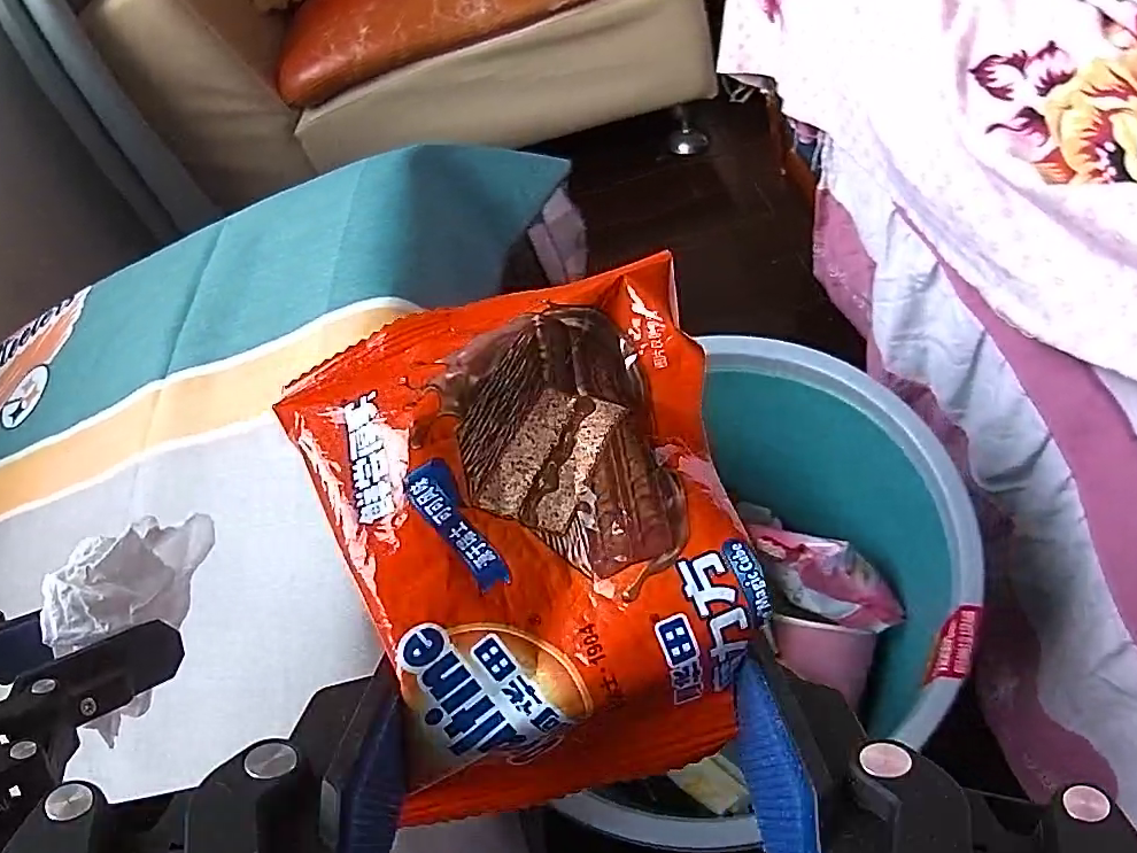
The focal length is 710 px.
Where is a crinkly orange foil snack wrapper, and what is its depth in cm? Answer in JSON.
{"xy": [536, 526], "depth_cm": 10.6}
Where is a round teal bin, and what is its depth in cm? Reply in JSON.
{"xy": [805, 439], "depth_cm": 35.8}
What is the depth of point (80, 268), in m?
0.88
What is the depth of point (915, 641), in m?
0.32
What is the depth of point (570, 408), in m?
0.11
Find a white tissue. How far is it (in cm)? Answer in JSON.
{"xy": [129, 579], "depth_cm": 16.2}
